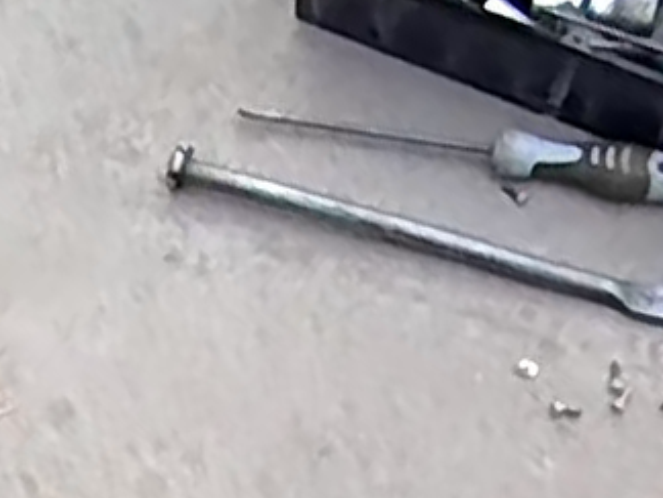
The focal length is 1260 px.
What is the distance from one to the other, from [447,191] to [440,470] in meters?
0.16

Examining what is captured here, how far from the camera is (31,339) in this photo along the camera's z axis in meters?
0.65

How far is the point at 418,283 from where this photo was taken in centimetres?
68.9

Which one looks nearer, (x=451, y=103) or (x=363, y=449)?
(x=363, y=449)

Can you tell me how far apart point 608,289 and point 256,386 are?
0.647ft

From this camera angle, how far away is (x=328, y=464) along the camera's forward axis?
2.106 ft

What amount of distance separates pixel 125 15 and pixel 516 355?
305 millimetres

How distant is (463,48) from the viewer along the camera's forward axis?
710mm

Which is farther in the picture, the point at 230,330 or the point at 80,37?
the point at 80,37

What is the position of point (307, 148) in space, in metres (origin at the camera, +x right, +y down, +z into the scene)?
(-0.013, -0.057, 0.718)

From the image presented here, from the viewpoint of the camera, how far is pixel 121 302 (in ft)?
2.20

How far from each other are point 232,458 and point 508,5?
30.6cm

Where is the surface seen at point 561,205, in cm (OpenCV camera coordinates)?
(12.9, -2.4, 71.2)

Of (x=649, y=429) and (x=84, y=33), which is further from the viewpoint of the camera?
(x=84, y=33)

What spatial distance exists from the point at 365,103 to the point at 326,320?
13.5 cm

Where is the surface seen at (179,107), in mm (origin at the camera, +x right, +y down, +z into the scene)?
(-88, -82, 726)

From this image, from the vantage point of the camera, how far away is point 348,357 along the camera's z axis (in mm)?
671

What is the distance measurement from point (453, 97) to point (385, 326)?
146 millimetres

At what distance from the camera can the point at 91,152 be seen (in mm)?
714

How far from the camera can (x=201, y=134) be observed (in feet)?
2.37

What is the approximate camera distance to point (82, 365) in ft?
2.14
